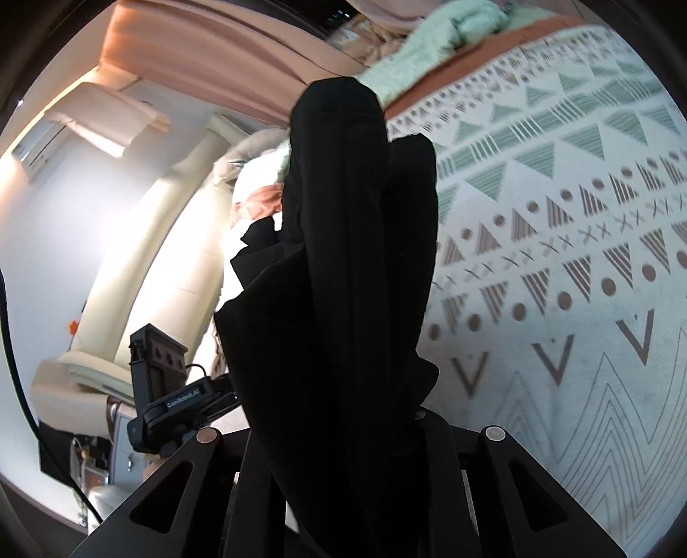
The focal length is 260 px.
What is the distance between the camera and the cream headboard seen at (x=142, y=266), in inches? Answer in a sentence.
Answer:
The cream headboard seen at (x=142, y=266) appears at a camera distance of 40.4 in.
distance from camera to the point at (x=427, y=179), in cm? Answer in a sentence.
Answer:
From the lens, the point at (x=427, y=179) is about 7.0 cm away.
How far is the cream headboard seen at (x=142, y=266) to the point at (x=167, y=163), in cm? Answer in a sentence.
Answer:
The direct distance between the cream headboard seen at (x=142, y=266) and the point at (x=167, y=163) works out to 74.4 cm.
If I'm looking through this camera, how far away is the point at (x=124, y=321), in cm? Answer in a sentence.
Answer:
The point at (x=124, y=321) lies at roughly 92.7 cm from the camera.
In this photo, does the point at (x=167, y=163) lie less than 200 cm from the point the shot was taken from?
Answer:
yes
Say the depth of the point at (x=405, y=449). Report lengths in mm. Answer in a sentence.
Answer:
The point at (x=405, y=449) lies at roughly 71 mm from the camera.
